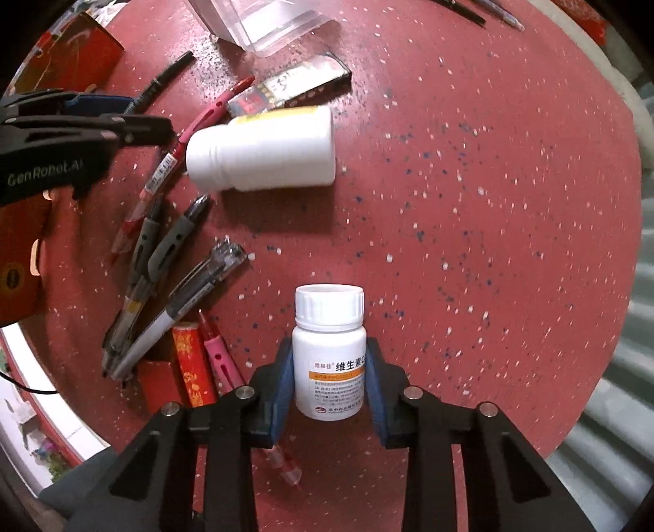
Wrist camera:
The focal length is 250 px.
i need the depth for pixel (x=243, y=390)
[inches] 2.9 in
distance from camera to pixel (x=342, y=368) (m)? 0.091 m
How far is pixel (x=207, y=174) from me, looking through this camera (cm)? 8.5 cm
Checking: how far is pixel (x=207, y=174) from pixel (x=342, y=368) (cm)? 9.1 cm
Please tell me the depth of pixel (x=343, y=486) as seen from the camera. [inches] 5.5 in
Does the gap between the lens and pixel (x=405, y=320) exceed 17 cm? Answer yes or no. no
